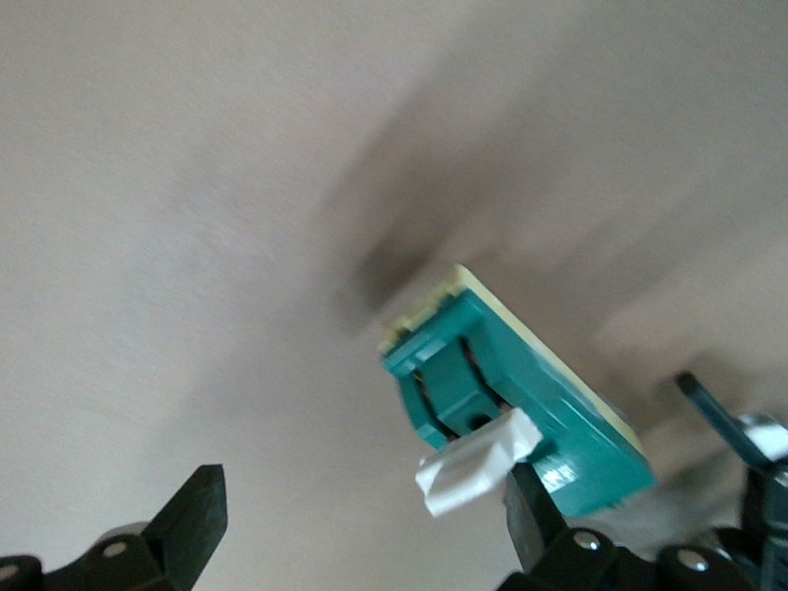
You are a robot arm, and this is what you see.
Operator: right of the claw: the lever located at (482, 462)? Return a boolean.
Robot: true
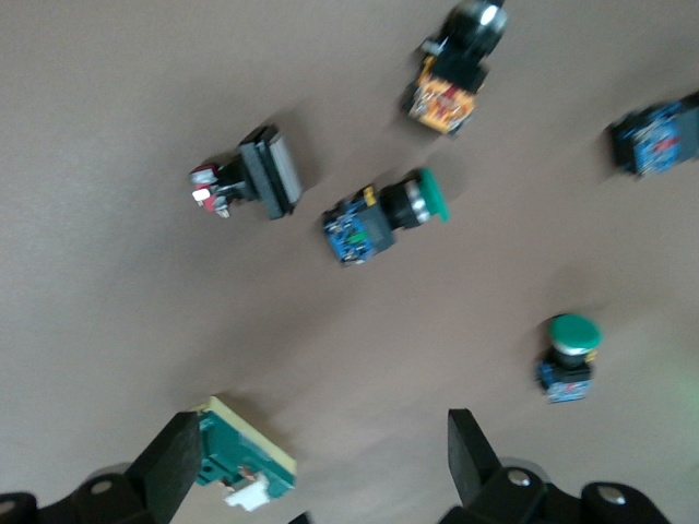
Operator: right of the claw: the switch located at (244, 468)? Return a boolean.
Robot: false
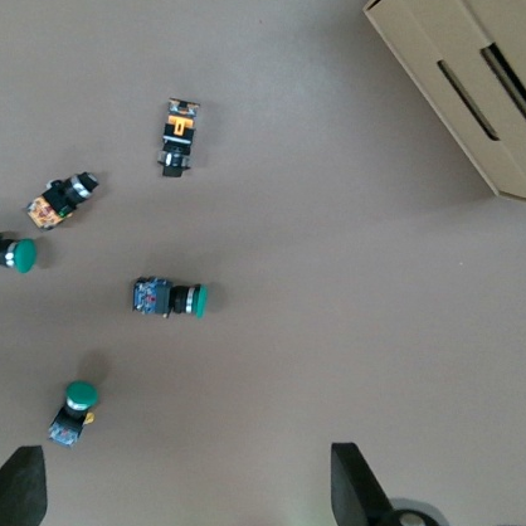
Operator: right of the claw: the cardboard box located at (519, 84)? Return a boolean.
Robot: true
